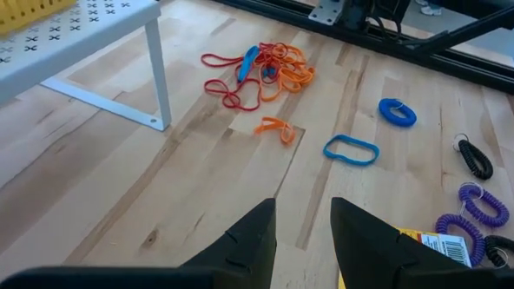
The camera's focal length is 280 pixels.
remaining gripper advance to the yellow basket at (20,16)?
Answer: 9.0 cm
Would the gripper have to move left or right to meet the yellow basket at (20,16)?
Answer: Left
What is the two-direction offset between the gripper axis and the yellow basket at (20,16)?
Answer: Left: 16.7 cm, up: 7.9 cm
